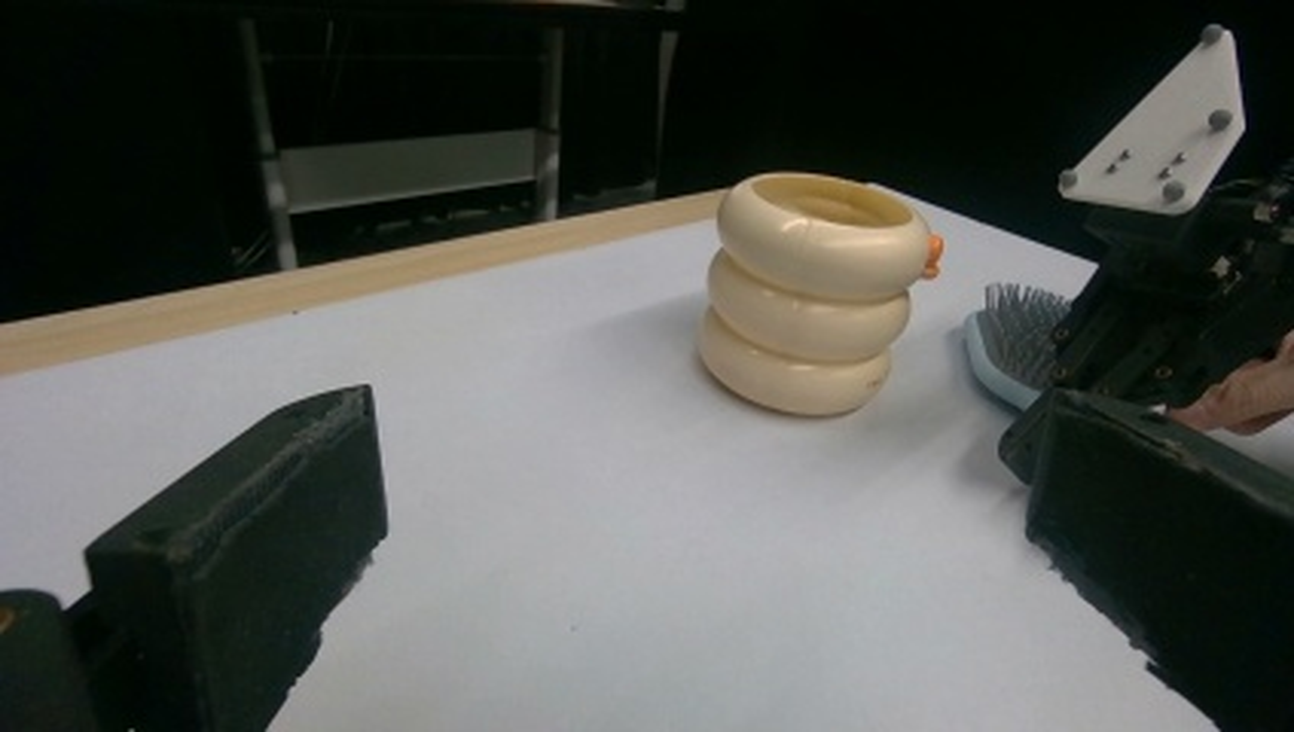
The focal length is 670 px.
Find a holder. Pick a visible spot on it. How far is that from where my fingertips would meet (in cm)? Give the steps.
Where the fingertips would meet: pixel (703, 410), depth ~ 11.4 cm
Holder: pixel (804, 288), depth ~ 29.6 cm
Forward = object depth - fingertip depth = 29.6 - 11.4 = 18.2 cm
Right of the fingertips ~ 6.0 cm
Down from the fingertips ~ -4.2 cm
Distance = sqrt(forward**2 + right**2 + down**2) = sqrt(18.2**2 + 6.0**2 + (-4.2)**2) = 19.6 cm
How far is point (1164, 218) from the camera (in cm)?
25.3
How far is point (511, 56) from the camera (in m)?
1.790
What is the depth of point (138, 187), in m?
1.141
